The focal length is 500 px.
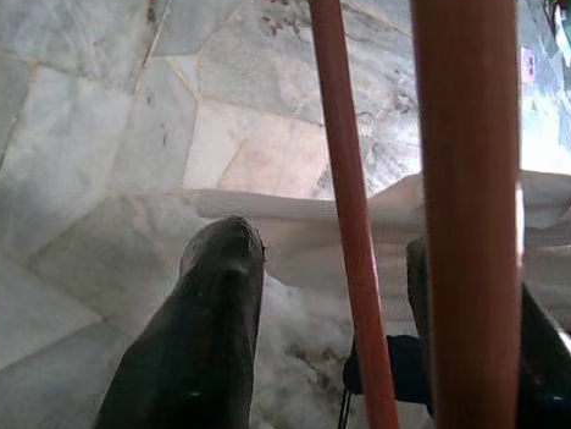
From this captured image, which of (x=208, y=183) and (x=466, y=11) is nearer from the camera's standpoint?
(x=466, y=11)

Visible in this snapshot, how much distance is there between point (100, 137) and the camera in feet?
2.595

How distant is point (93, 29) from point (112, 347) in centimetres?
51.4

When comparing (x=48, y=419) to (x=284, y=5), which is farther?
(x=284, y=5)

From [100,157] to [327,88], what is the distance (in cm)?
72.3

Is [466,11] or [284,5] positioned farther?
[284,5]

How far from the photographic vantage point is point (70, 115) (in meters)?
0.759

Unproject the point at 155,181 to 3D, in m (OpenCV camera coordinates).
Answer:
(-0.227, -0.056, 0.852)

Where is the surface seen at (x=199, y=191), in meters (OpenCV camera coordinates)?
(-0.161, -0.042, 0.912)

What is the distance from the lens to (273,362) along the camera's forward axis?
1.027 metres

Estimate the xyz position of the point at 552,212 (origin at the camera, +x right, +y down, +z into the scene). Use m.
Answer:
(0.245, -0.002, 0.454)

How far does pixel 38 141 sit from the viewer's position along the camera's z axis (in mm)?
729

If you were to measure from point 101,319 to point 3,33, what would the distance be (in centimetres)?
44.9

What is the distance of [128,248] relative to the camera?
81.9 cm

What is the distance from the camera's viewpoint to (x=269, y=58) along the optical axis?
3.375 ft

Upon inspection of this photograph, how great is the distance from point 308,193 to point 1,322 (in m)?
0.648

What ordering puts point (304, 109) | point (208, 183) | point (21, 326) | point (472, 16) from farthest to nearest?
point (304, 109)
point (208, 183)
point (21, 326)
point (472, 16)

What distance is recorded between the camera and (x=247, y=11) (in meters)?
0.991

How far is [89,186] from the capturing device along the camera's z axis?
0.778m

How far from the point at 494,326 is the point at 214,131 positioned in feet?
2.969

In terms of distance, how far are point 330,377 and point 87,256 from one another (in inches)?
25.56

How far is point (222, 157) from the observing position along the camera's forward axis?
949mm

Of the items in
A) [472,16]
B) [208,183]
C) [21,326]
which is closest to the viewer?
[472,16]
